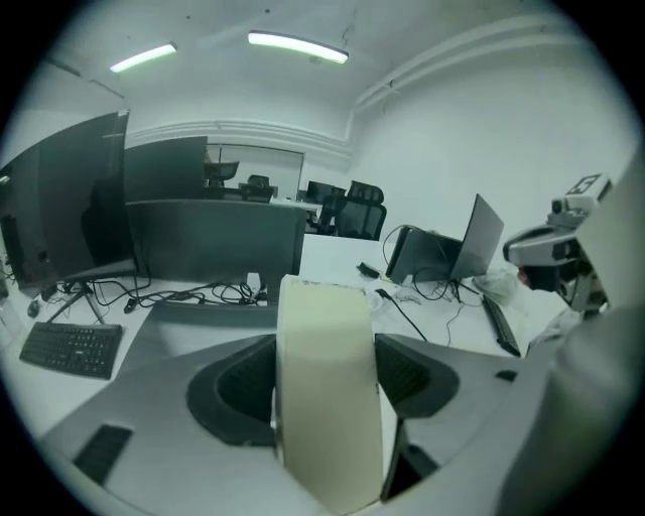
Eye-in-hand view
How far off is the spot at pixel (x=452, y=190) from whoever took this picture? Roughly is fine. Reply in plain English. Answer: The distance from the camera to the spot at pixel (x=452, y=190) comes out to 118 cm.
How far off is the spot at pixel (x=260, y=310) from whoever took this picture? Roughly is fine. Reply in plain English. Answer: The distance from the camera to the spot at pixel (x=260, y=310) comes out to 35 cm.
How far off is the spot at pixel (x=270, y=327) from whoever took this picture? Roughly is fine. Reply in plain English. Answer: The distance from the camera to the spot at pixel (x=270, y=327) comes out to 32 cm.
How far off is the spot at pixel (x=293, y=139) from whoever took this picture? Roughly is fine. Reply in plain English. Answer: The distance from the camera to the spot at pixel (x=293, y=139) comes out to 250 cm.
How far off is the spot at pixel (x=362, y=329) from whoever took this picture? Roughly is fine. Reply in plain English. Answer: The distance from the camera to the spot at pixel (x=362, y=329) comes out to 9 cm.
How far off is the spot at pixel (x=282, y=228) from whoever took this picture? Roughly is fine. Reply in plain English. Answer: The distance from the camera to the spot at pixel (x=282, y=228) comes out to 39 cm.
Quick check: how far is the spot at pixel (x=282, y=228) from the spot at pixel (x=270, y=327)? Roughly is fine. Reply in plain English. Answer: A string stretched from the spot at pixel (x=282, y=228) to the spot at pixel (x=270, y=327) would measure 25 cm.
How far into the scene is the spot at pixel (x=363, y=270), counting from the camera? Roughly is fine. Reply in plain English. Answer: The camera is separated from the spot at pixel (x=363, y=270) by 66 cm.
